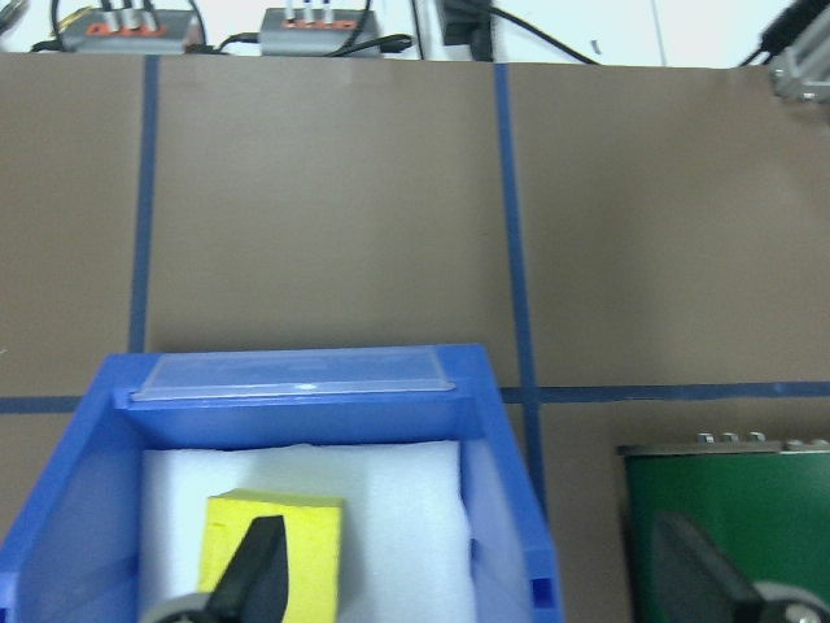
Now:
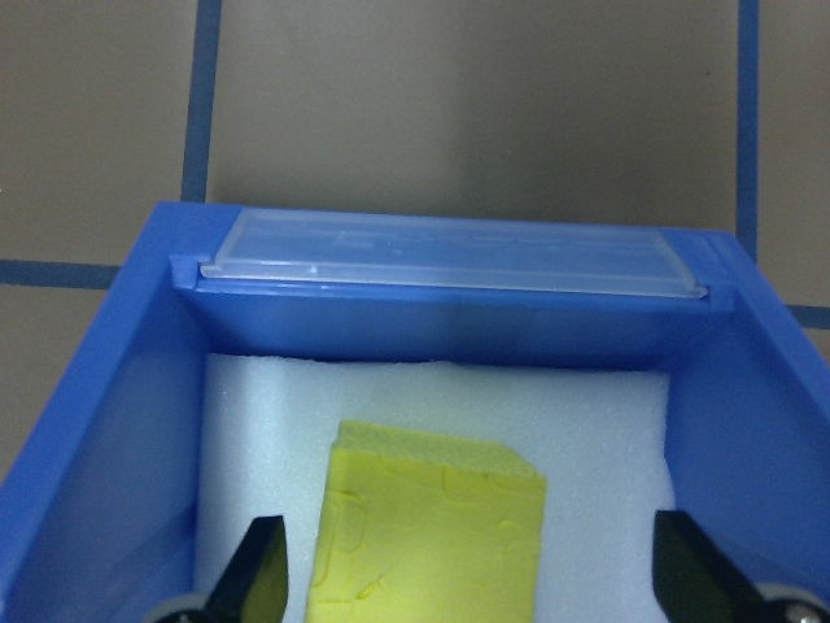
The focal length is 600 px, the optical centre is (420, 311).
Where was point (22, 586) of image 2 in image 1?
on the gripper
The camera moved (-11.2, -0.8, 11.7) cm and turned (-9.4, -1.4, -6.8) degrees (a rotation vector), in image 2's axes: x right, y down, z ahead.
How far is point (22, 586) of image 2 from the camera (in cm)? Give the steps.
Same point in image 1: it moves with the camera, so can't triangulate
Depth by eye ≈ 11.1 cm
